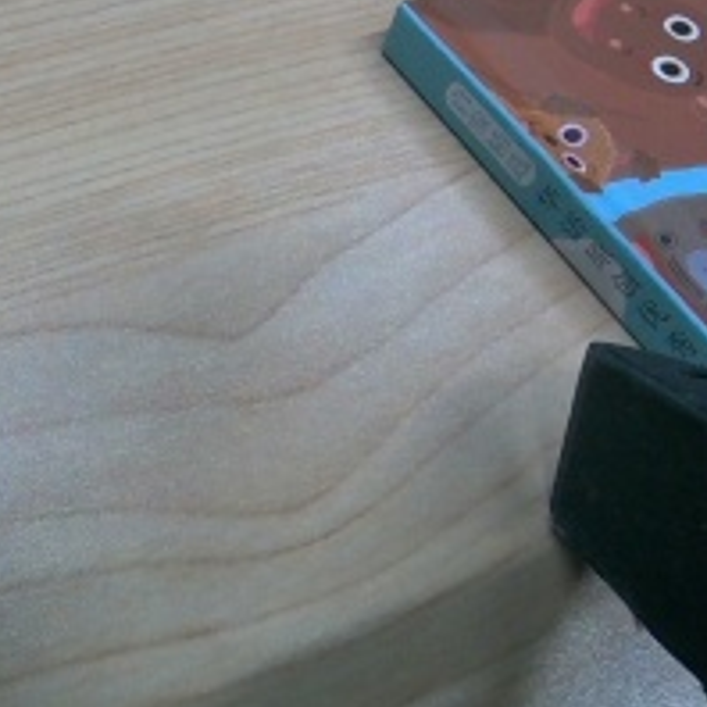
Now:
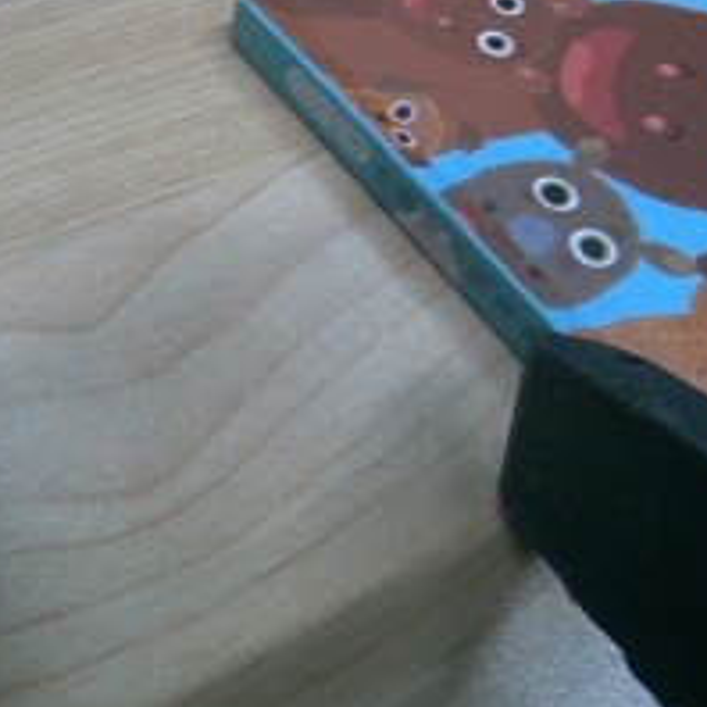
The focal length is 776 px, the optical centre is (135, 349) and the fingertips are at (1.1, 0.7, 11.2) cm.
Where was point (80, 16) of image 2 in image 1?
[226, 16]
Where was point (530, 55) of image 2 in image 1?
out of view
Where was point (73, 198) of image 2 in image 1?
[221, 201]
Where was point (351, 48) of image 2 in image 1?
[518, 65]
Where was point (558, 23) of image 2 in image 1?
out of view
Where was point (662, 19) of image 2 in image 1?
out of view
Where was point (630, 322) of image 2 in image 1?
out of view
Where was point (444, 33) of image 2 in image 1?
[616, 56]
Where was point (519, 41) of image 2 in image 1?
[695, 68]
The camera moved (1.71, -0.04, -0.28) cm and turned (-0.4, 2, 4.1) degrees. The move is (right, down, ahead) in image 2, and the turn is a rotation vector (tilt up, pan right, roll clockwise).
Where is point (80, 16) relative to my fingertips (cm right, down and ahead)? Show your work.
Match in image 1: (226, 16)
Lens distortion: small
Without the rotation = (226, 16) rotated by (0.4, -2, -4.1) degrees = (175, 6)
Disparity in x = 175 - 80 = 95 px
Pixels from centre = 175 - 135 = 40 px
Depth = (focal length * move right - pixels from centre * move ahead) / disparity = (776 * 1.71 - 40 * (-0.28)) / 95 = (1326.96 - (-11.2)) / 95 = 1338.16 / 95 = 14.1 cm
Right of the camera = (x - centre x) * depth / focal length = (80 - 135) * 14.1 / 776 = -1.0 cm
Down from the camera = (y - centre y) * depth / focal length = (16 - 349) * 14.1 / 776 = -6.1 cm
From the fingertips = (right, down, depth) - fingertips = (-1.0, -6.1, 14.1) - (1.1, 0.7, 11.2) = (-2.1, -6.8, 2.9) cm
If I closed now, would that point be between the fingertips? no
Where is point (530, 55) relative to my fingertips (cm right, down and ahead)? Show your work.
Match in image 1: out of view, so can't triangulate
Depth: about 12.3 cm
Right of the camera = (x - centre x) * depth / focal length = (530 - 135) * 12.3 / 776 = 6.3 cm
Down from the camera = (y - centre y) * depth / focal length = (55 - 349) * 12.3 / 776 = -4.7 cm
From the fingertips = (right, down, depth) - fingertips = (6.3, -4.7, 12.3) - (1.1, 0.7, 11.2) = (5.2, -5.4, 1.1) cm
If I closed now, would that point be between the fingertips? no
